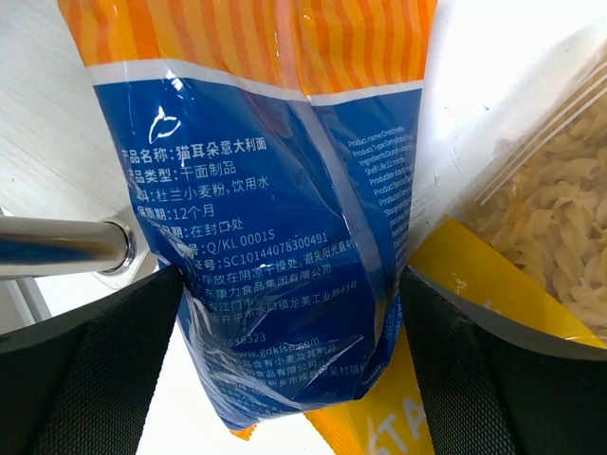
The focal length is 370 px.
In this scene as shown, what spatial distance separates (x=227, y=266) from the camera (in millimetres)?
123

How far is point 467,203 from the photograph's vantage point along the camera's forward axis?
18.4 centimetres

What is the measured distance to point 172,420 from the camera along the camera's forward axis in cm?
26.1

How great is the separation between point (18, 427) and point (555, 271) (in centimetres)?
16.5

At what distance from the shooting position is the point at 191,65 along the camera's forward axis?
106 mm

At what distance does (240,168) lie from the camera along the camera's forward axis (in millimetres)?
117

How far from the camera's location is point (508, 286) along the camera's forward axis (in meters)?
0.138

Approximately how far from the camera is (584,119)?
0.520ft

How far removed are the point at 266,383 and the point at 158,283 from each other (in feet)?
0.188

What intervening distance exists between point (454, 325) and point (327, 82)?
10.4cm

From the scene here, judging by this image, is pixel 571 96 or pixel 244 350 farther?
pixel 571 96

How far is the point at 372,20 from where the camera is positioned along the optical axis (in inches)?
6.45

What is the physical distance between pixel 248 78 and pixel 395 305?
0.107m

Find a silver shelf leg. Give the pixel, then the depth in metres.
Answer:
[66, 246], 0.158 metres

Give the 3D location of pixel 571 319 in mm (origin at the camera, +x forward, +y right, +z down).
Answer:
(121, 88, 29)

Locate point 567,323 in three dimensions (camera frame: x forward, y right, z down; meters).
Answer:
(0.121, 0.087, 0.030)

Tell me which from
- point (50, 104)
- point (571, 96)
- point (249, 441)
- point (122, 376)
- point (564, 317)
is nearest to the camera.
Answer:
point (122, 376)

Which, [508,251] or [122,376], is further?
[508,251]
